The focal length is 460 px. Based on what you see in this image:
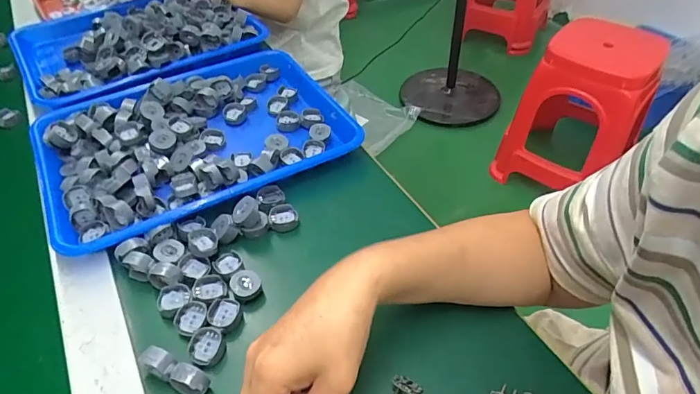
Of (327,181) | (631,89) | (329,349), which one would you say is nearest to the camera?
(329,349)

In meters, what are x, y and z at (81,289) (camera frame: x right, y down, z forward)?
(-0.243, 0.084, 0.419)

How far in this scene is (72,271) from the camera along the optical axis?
0.434 m

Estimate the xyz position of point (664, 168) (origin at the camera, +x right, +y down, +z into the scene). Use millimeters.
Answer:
(169, -15, 249)

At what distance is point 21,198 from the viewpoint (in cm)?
53.4

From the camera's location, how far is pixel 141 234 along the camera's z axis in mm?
437

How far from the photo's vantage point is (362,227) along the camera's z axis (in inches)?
18.56

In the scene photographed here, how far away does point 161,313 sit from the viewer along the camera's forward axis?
1.293 ft

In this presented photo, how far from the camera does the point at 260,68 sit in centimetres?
63.5

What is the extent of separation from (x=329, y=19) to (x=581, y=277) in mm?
739

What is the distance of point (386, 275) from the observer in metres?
0.320

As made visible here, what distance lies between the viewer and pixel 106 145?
510 millimetres

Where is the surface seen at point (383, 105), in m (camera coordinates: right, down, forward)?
(0.126, -0.341, 1.733)

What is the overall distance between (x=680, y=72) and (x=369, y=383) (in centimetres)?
158.8

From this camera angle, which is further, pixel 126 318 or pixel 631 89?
pixel 631 89

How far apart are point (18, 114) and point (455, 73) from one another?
154.0 cm

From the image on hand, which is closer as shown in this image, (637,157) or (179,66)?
(637,157)

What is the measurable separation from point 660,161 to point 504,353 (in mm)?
205

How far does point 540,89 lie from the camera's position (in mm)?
1268

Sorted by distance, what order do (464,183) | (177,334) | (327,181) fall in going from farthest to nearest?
(464,183) → (327,181) → (177,334)

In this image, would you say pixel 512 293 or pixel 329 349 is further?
pixel 512 293

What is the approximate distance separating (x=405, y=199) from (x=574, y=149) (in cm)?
154.4

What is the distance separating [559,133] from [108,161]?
161.4 cm
